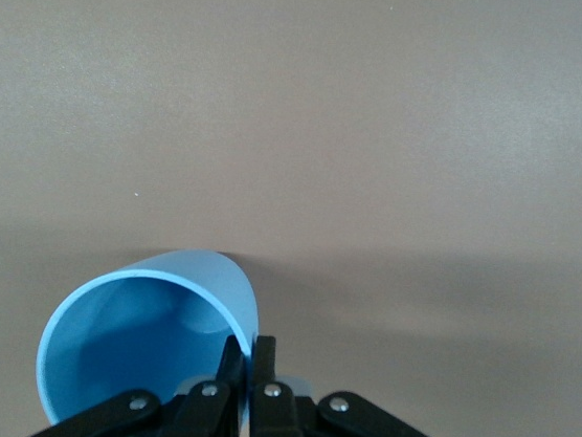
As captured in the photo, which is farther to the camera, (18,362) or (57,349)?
(18,362)

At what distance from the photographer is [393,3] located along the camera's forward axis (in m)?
0.229

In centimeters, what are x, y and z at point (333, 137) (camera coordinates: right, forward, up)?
(2.5, 23.7, 4.7)

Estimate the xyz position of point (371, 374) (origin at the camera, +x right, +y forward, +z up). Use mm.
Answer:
(50, 255, -98)

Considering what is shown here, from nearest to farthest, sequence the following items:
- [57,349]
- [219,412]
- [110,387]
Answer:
[219,412]
[57,349]
[110,387]

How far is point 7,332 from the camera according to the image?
24.5 cm

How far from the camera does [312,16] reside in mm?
228

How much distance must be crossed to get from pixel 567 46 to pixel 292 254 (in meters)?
0.200

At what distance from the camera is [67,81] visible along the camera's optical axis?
228 mm

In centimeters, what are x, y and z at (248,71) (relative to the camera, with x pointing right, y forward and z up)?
(-2.4, 23.1, 8.4)

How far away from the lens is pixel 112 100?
230 mm

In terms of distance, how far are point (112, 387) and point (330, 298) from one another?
12.9cm

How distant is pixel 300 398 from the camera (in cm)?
12.2

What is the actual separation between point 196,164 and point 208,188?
1.6 cm

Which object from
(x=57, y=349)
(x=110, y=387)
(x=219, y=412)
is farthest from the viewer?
(x=110, y=387)

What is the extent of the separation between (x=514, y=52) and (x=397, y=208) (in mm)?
111

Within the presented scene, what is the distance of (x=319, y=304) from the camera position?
0.248 m

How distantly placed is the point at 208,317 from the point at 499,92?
0.216 m

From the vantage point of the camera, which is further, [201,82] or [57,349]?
[201,82]

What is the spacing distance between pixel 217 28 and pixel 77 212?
0.442 feet

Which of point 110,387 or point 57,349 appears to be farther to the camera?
point 110,387

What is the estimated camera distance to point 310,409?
0.116m

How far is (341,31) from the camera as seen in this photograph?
230mm
